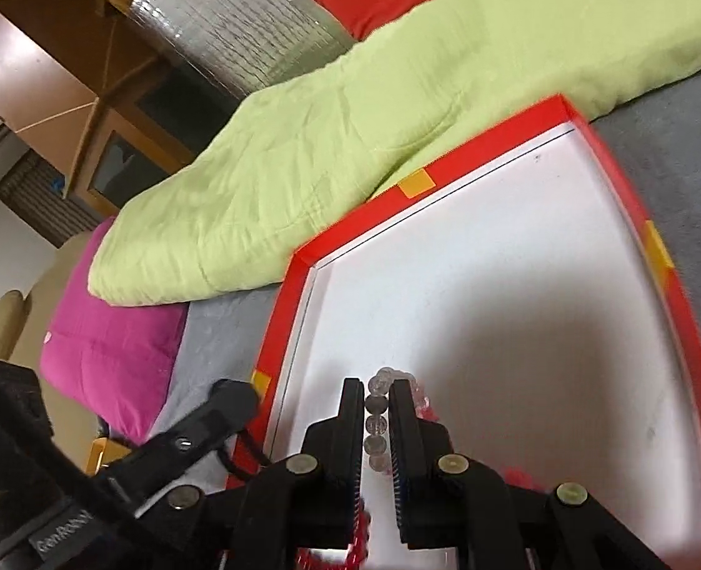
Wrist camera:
- Checking: how far is point (530, 438) from my camera right now in cm? Just the number.
= 13
- Say which is more distant from the camera: point (614, 109) or point (482, 492).
= point (614, 109)
- depth of point (536, 422)
Use cm. Just the number.
= 14
